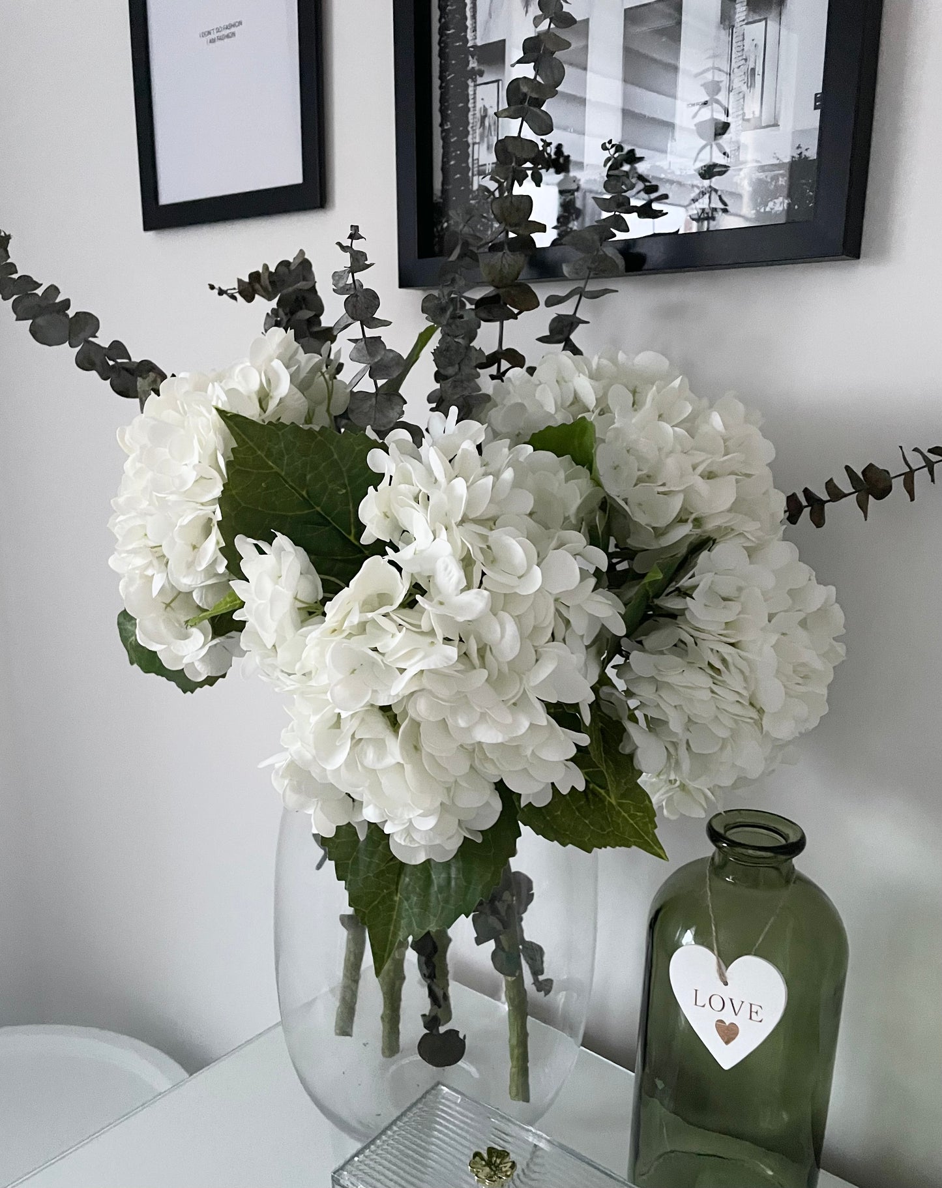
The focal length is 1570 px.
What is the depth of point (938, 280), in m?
0.855
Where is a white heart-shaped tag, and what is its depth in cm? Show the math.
Pixel: (727, 1003)
Endpoints: (674, 955), (768, 1035)
Apparent size = √((768 − 674)² + (1035 − 955)²) = 123 px
Real size ≈ 6.8 cm
Depth = focal length × real size / apparent size = 1570 × 6.8 / 123 = 86.8 cm
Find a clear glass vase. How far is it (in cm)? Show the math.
Pixel: (476, 1007)
Endpoints: (279, 999), (590, 982)
Apparent size = √((590 − 279)² + (999 − 982)²) = 311 px
Real size ≈ 18.9 cm
Depth = focal length × real size / apparent size = 1570 × 18.9 / 311 = 95.4 cm
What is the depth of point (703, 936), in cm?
87.2
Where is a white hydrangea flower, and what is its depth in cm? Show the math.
Pixel: (449, 644)
Endpoints: (392, 851), (524, 448)
Apparent size = √((524 − 392)² + (851 − 448)²) = 424 px
Real size ≈ 19.2 cm
Depth = focal length × real size / apparent size = 1570 × 19.2 / 424 = 71.1 cm
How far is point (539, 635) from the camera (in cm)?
71.0
